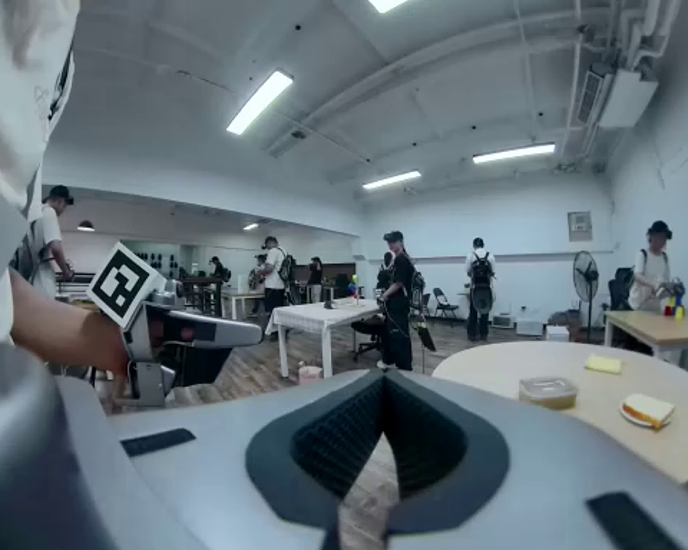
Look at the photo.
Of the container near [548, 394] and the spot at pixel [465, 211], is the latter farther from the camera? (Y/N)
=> Y.
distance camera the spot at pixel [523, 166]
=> 2.9 m.
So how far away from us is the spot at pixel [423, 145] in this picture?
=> 3.2 m.
